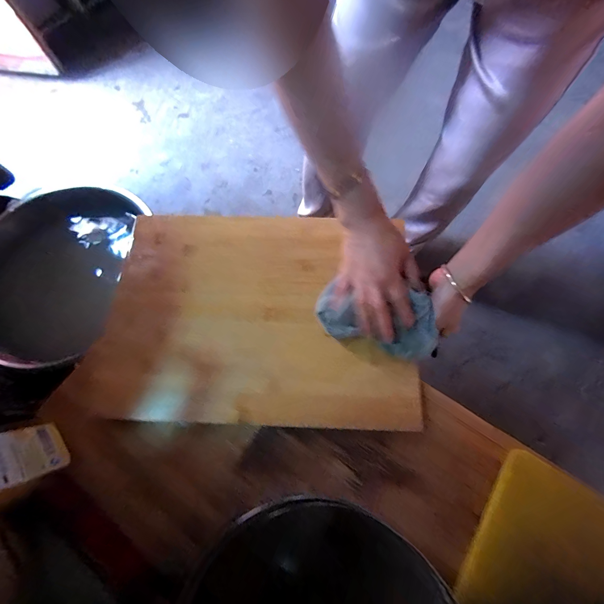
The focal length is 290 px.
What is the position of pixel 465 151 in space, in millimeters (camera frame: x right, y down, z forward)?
(291, -268, 516)

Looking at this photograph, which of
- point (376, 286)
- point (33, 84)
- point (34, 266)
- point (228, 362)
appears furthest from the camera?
point (33, 84)

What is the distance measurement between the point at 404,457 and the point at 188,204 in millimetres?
1174

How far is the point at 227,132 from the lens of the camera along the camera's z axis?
133.5 cm

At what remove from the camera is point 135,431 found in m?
0.422

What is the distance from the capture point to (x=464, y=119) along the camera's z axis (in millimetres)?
493

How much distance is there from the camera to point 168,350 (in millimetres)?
421

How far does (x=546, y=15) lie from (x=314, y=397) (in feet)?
1.795

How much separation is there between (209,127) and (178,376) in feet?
4.425

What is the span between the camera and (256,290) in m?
0.448

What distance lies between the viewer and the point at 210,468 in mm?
401

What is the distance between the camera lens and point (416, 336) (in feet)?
1.279

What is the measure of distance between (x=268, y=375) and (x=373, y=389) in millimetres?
143

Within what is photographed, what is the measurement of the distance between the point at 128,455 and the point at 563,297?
142.6 cm

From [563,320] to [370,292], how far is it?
112.7cm

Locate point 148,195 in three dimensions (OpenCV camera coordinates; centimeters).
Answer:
(-65.0, -45.1, 122.8)

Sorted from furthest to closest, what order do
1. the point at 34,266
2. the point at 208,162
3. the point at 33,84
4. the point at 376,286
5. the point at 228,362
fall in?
the point at 33,84, the point at 208,162, the point at 34,266, the point at 228,362, the point at 376,286

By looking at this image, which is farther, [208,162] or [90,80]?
[90,80]

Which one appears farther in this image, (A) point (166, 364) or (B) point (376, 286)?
(A) point (166, 364)

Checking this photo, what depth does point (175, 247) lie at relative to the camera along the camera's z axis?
47.7 cm

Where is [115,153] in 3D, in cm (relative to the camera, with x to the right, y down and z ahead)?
(-102.7, -81.3, 159.3)

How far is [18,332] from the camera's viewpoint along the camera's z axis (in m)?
0.669

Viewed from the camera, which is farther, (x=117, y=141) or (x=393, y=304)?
(x=117, y=141)
